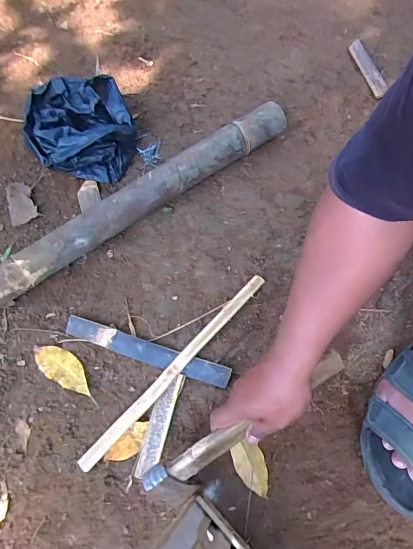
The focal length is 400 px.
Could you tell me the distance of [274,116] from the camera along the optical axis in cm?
66.2

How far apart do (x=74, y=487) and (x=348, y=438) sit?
1.216ft

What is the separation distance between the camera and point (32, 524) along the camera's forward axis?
0.518 metres

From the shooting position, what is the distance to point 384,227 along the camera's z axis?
1.087ft

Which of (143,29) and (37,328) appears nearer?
(37,328)

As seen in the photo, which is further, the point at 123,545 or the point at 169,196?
the point at 169,196

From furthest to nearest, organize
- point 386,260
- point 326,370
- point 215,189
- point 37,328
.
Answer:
point 215,189 > point 37,328 > point 326,370 > point 386,260

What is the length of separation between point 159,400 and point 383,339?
33.4cm

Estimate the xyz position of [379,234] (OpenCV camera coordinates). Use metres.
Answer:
(0.147, -0.034, 0.335)

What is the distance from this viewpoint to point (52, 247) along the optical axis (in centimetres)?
58.6

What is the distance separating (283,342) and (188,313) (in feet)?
0.713

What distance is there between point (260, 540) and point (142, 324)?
32.5 centimetres

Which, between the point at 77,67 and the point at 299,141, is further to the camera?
the point at 77,67

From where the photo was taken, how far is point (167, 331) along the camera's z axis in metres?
0.591

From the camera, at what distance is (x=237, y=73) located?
2.521 feet

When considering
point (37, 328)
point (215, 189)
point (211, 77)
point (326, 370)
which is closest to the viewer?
point (326, 370)

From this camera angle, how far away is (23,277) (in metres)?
0.581

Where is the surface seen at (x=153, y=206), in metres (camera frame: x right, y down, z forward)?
(-0.081, -0.105, 0.629)

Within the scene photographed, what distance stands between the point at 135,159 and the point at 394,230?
1.605ft

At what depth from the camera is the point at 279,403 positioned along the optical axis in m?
0.417

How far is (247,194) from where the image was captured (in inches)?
26.44

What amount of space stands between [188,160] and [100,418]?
0.398 m

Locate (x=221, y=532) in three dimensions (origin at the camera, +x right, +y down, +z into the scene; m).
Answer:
(0.019, 0.310, 0.476)
